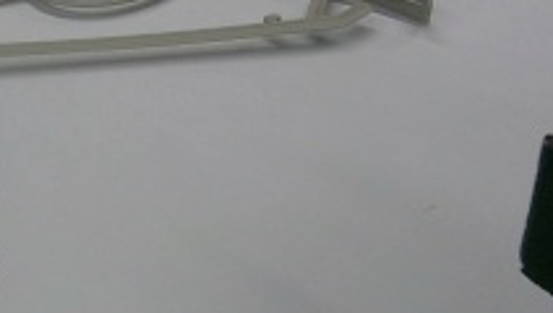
(1) Hey, which is nearer the camera, point (24, 256) or point (76, 3)?
Solution: point (24, 256)
(2) camera to point (126, 58) distance pls
A rough figure will do.
Solution: about 0.34 metres
(3) Tell me the distance from the viewpoint to point (9, 89). A rough figure will do.
Solution: about 0.32 metres
(4) Less than 0.5 metres from the camera: is that where point (110, 280) is?
Solution: yep
(5) What is the distance between the camera and point (290, 309)? A rough figure will do.
Solution: about 0.23 metres
(6) Find the depth of point (97, 225). A rough figure will do.
Solution: about 0.25 metres
